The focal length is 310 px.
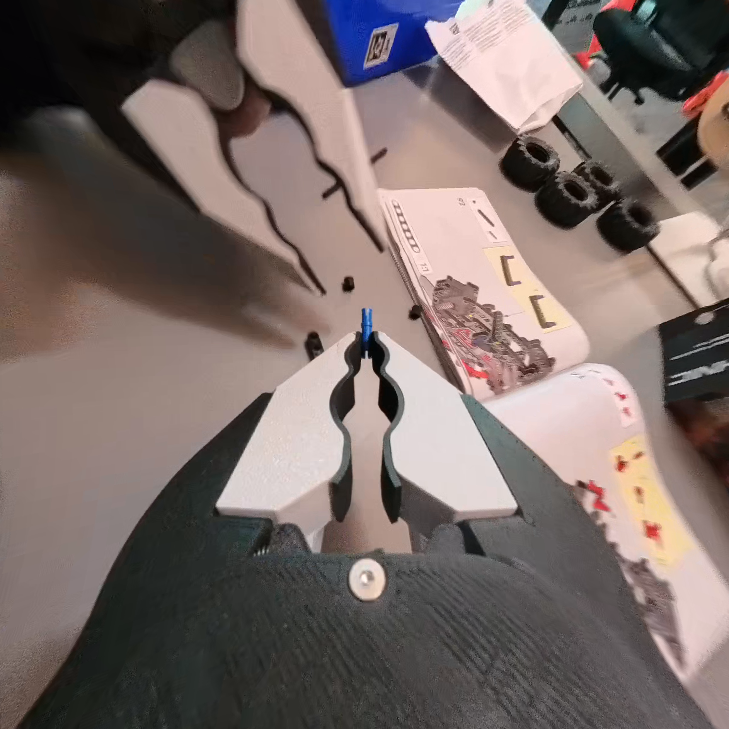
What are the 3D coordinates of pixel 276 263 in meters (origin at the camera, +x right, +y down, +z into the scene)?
(-0.043, -0.050, 0.155)

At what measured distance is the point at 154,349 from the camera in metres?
0.178

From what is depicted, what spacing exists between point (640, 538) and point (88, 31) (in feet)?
1.245

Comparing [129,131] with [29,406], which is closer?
[129,131]

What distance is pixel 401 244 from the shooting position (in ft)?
0.824

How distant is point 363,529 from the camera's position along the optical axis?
0.172 meters

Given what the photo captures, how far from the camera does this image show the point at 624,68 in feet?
5.037

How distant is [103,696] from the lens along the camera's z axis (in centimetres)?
3.9

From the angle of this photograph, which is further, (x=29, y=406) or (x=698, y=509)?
(x=698, y=509)

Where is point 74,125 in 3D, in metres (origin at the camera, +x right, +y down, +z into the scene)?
(-0.200, -0.166, 0.216)

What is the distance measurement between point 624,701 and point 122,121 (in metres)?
0.202

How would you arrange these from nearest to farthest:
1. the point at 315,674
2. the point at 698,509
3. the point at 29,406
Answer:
the point at 315,674 < the point at 29,406 < the point at 698,509

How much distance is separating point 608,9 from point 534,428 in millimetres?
2436

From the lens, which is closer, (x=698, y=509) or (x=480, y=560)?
(x=480, y=560)

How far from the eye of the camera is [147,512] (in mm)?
63

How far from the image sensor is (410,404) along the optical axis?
3.57 inches

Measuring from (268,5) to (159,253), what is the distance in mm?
143

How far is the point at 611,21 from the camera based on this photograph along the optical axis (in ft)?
4.813

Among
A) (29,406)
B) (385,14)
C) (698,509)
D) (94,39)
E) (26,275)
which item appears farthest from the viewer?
(385,14)

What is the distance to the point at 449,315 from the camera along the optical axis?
0.771 ft

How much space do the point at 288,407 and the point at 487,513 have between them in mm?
57

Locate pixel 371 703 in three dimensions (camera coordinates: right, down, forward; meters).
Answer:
(0.001, 0.042, 0.039)

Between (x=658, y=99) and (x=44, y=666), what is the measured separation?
372.7cm
